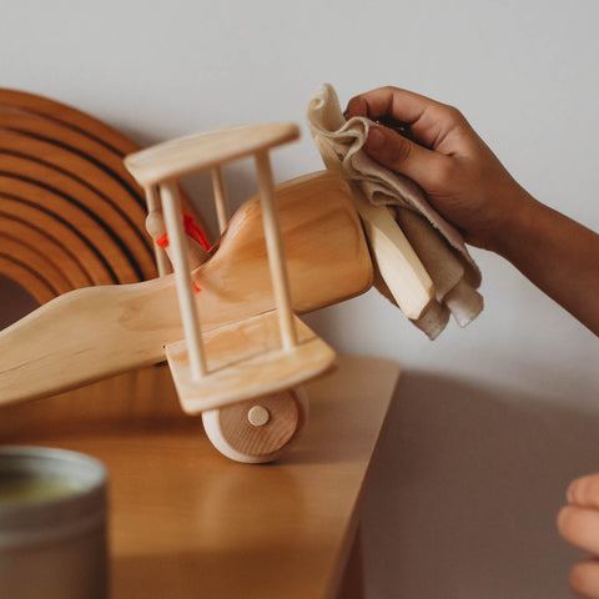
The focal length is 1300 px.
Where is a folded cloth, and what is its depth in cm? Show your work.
Position in the image: (407, 209)
Endpoints: (315, 91), (474, 316)
Size in the image = √((474 - 315)² + (316 - 91)²) = 276 px
True size ≈ 16.4 cm
Distance from the camera = focal length × true size / size in the image = 1300 × 16.4 / 276 = 77.2 cm
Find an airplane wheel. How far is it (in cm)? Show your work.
Position in the image: (257, 426)
Endpoints: (210, 439), (307, 409)
Size in the image = √((307 - 210)² + (439 - 409)²) = 102 px
True size ≈ 5.9 cm
Distance from the camera = focal length × true size / size in the image = 1300 × 5.9 / 102 = 75.2 cm
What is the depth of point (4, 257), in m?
0.997
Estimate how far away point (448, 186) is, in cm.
79.0
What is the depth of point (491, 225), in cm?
84.8
